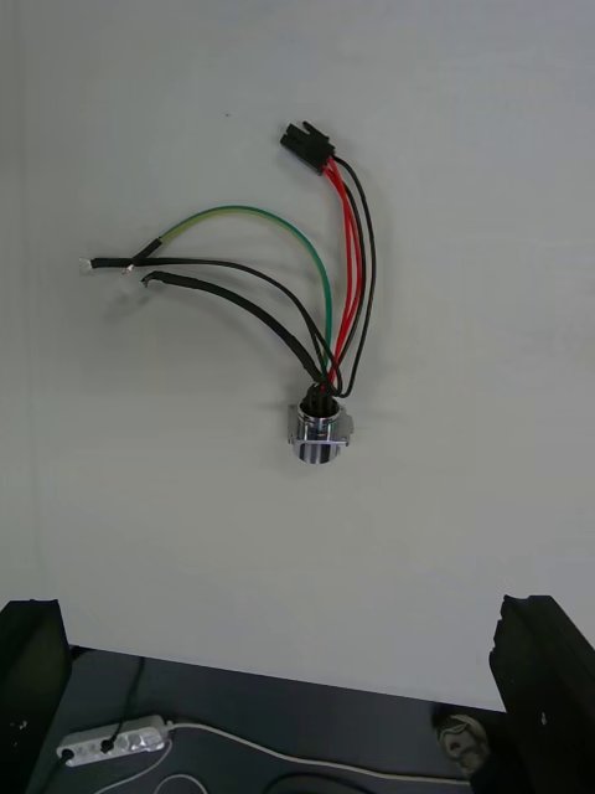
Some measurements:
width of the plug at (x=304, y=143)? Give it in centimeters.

1.7

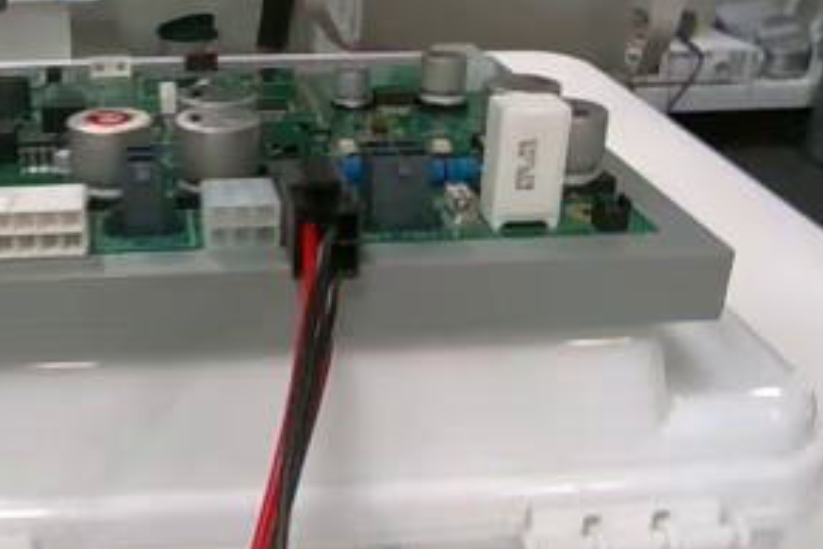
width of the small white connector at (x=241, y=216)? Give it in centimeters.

1.6

